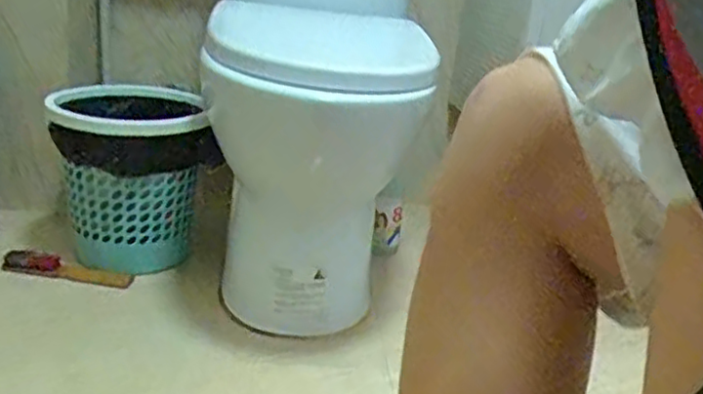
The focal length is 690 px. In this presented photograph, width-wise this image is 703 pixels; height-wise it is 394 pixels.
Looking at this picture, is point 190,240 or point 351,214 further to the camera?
point 190,240

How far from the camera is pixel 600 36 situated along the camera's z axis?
278 mm

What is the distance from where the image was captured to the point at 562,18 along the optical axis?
107.5cm

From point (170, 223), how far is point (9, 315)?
272 mm

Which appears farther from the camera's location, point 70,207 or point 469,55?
point 469,55

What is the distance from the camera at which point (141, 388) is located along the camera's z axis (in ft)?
2.80

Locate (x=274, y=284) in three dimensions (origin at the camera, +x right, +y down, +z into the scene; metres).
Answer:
(-0.106, 0.121, 0.962)

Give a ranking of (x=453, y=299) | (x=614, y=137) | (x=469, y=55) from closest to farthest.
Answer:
1. (x=614, y=137)
2. (x=453, y=299)
3. (x=469, y=55)

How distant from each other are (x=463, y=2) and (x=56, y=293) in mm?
954

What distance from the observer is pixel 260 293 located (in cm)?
95.6

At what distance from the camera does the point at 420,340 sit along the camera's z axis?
0.47 meters

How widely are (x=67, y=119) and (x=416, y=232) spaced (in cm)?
64.3

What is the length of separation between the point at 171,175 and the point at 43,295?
25.7 centimetres

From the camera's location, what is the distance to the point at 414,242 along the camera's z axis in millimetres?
1316

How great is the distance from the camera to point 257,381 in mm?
928

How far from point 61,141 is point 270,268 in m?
0.38

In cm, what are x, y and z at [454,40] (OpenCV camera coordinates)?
(21.5, -32.7, 144.7)

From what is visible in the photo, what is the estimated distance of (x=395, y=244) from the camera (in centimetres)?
129.6

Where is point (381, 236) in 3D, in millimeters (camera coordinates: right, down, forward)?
(54, 72, 1262)

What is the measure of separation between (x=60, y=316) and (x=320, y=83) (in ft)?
1.64

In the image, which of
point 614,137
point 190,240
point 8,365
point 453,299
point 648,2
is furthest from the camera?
point 190,240

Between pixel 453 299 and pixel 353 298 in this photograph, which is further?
pixel 353 298

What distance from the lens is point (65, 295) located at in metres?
1.02
